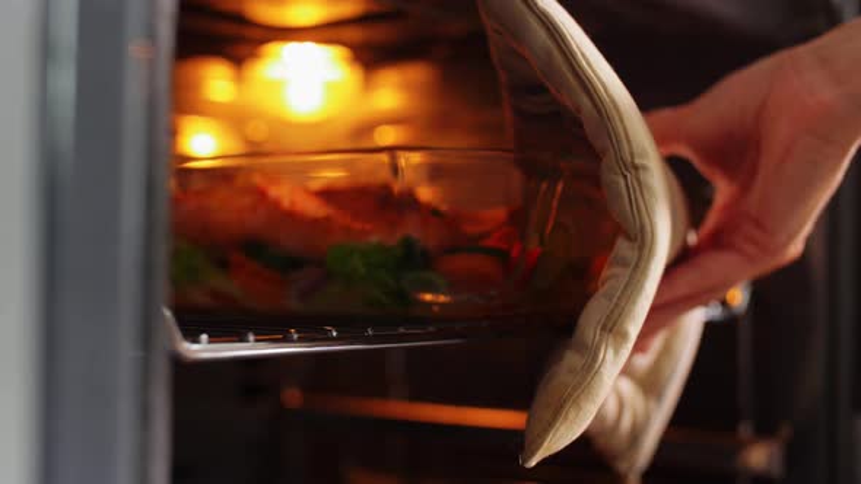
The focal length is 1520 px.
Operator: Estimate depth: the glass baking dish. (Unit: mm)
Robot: The depth is 928 mm.
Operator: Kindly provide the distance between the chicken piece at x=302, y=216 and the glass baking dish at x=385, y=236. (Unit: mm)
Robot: Roughly 62 mm.
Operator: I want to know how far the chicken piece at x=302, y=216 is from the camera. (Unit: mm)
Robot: Around 957 mm.
